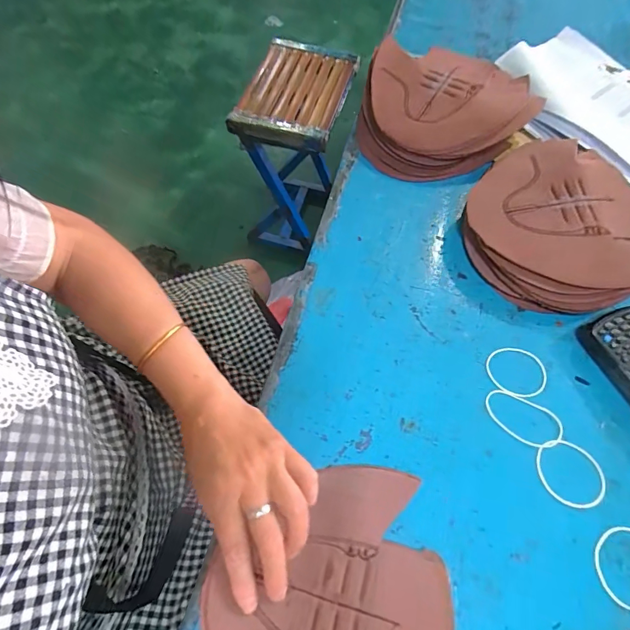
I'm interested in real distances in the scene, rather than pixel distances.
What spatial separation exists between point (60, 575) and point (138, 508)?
14.7 cm

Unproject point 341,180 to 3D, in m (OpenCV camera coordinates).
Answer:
(0.032, -0.165, 0.492)

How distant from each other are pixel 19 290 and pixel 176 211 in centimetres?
125.6

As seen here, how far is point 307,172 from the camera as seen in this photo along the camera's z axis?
138.4cm

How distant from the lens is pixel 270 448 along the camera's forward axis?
1.003 feet

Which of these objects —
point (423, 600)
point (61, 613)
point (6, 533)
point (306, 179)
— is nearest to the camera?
point (6, 533)

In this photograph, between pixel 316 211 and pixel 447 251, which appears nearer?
pixel 447 251

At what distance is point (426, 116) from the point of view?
48.5 cm

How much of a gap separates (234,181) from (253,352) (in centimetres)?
96.0

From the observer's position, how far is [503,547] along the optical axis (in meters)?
0.316

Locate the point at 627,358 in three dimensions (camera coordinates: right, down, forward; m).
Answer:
(0.286, 0.040, 0.368)

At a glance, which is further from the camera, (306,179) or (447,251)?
(306,179)

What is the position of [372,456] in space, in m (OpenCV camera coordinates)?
(0.049, 0.121, 0.343)

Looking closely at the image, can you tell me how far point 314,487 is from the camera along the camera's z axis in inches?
11.90

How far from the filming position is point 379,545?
11.92 inches

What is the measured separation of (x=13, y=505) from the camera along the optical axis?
0.207m

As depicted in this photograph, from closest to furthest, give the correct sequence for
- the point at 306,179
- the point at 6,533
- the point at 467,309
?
the point at 6,533
the point at 467,309
the point at 306,179

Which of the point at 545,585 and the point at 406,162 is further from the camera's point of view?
the point at 406,162

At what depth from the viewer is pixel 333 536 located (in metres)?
0.303

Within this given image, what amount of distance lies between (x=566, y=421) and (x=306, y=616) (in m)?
0.270

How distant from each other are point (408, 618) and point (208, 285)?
47.9 centimetres

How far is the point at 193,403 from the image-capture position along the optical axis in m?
0.331

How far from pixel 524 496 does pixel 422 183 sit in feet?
1.167
